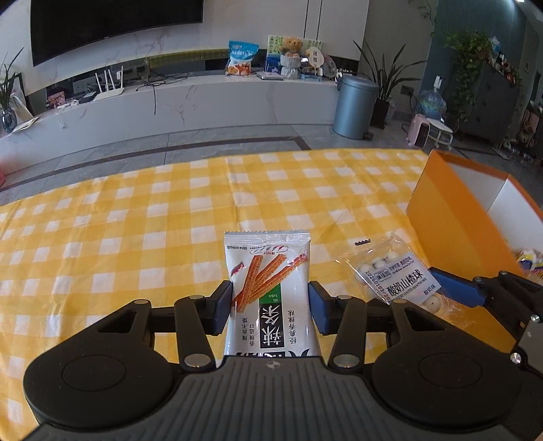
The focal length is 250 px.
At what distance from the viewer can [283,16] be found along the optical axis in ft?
4.073

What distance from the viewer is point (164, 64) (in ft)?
4.225

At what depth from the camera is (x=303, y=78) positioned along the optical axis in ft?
4.825

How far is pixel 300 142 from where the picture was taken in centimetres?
141.9

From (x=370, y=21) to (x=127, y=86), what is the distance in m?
1.814

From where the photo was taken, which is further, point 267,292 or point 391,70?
point 391,70

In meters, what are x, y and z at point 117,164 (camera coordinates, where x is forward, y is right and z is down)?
(1.147, -0.833, -0.338)

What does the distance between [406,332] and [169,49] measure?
178.7cm

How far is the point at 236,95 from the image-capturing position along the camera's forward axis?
136.6cm

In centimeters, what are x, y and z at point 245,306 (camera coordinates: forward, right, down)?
(12.6, -1.4, 4.1)

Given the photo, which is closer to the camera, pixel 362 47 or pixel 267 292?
pixel 267 292

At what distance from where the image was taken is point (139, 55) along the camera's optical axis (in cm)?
117.8

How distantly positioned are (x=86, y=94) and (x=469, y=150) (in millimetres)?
3295

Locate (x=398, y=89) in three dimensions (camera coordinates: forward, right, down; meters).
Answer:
(1.832, 1.131, -1.247)

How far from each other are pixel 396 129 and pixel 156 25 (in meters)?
1.938

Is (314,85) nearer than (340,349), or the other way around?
(340,349)

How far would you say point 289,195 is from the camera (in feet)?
1.210

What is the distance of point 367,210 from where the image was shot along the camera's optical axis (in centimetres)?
36.1

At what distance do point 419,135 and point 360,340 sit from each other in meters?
1.918

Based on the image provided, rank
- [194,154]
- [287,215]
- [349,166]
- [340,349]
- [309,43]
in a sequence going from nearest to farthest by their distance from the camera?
1. [340,349]
2. [287,215]
3. [349,166]
4. [194,154]
5. [309,43]

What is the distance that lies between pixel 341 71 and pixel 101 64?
66.72 inches

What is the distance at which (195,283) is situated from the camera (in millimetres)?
252

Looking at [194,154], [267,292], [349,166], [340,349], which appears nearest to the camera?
[340,349]
